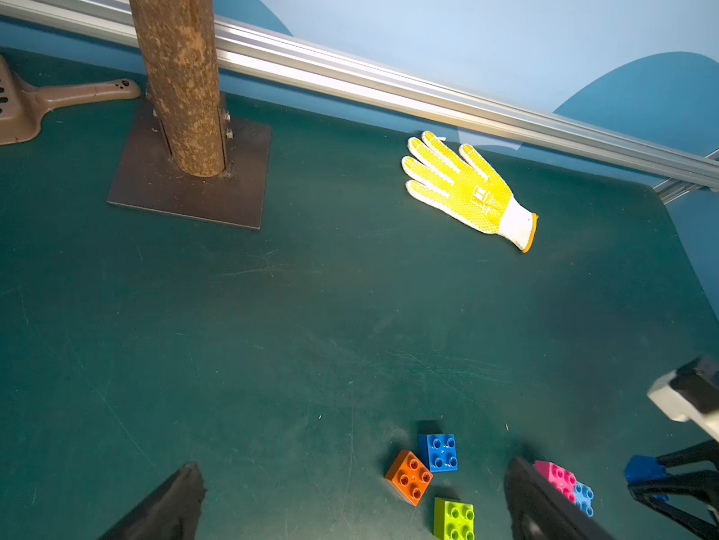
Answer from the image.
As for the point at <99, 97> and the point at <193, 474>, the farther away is the point at <99, 97>.
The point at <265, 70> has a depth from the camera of 342 mm.
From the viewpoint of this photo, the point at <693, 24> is 393 mm away.
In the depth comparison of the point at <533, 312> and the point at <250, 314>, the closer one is the point at <250, 314>.
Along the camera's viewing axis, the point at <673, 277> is 547 mm out.
